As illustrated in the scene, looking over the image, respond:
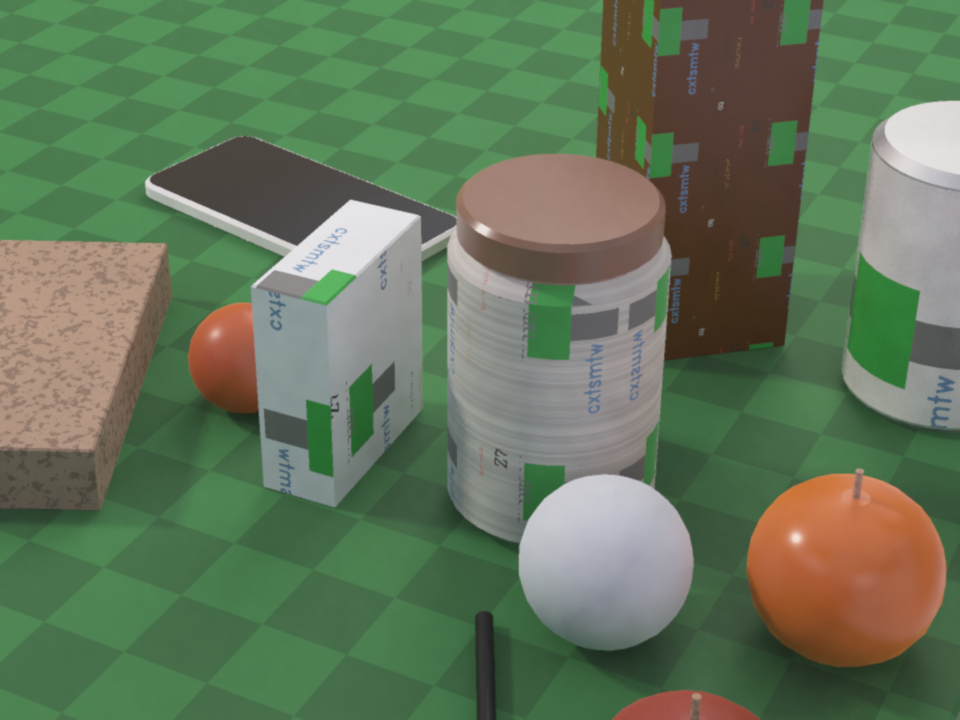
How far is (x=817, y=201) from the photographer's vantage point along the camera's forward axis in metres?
0.881

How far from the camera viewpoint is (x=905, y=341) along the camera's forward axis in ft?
2.289

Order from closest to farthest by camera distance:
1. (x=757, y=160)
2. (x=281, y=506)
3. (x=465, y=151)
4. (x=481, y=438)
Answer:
1. (x=481, y=438)
2. (x=281, y=506)
3. (x=757, y=160)
4. (x=465, y=151)

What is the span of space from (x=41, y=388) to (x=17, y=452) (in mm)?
39

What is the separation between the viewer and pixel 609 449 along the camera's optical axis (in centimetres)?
62.7

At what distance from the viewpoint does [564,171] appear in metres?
0.629

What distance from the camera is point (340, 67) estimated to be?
101.1cm

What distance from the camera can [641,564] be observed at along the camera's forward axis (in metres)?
0.574

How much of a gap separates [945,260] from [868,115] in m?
0.306

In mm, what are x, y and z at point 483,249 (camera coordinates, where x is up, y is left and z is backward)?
(36, -1, -597)

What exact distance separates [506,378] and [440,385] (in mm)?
132

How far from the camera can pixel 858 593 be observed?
1.858 ft

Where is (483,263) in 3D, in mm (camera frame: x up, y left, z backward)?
(31, -1, -600)

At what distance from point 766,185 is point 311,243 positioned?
0.186m

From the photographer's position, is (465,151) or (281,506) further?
(465,151)

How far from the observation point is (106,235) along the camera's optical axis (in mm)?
846

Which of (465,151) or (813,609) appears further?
(465,151)
